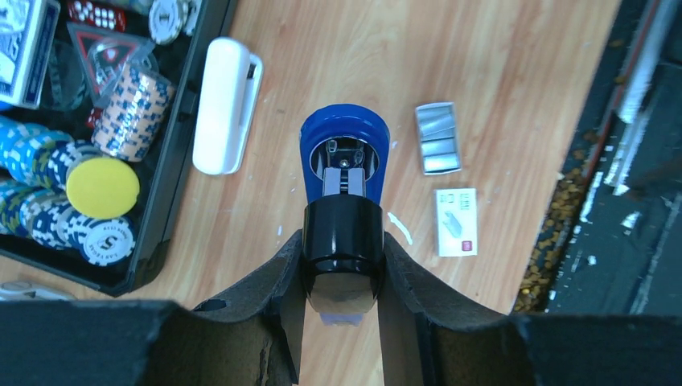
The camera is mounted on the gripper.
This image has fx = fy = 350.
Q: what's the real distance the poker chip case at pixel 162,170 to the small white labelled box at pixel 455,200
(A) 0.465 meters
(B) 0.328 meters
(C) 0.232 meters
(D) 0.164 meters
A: C
